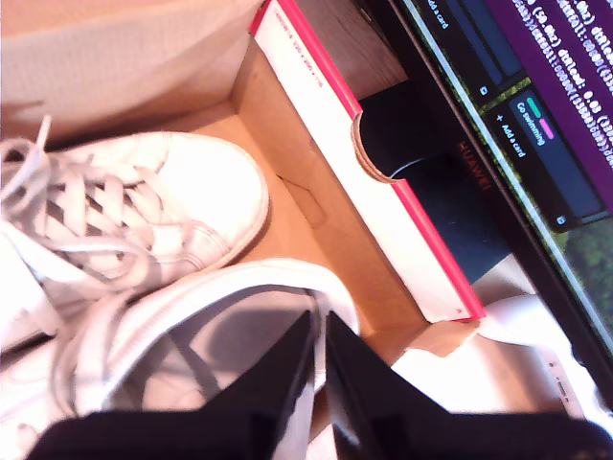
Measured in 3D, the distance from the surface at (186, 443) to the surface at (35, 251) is 15 centimetres.
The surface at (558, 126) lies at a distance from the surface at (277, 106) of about 16 centimetres.
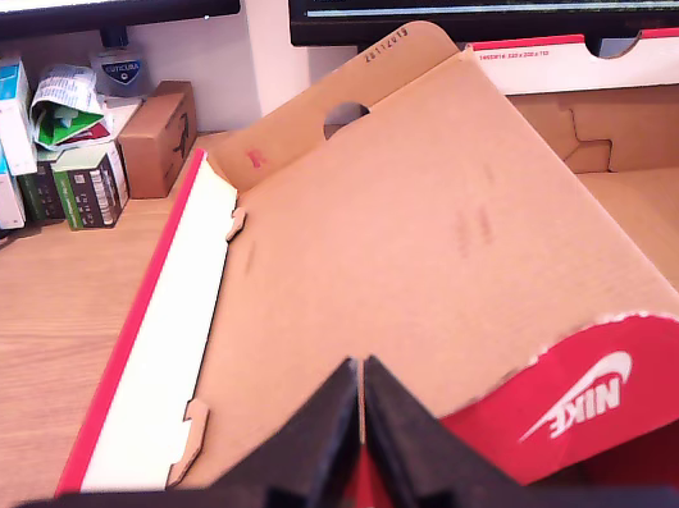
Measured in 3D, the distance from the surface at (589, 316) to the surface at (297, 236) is 20 centimetres.
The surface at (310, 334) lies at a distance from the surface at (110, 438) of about 9 centimetres.
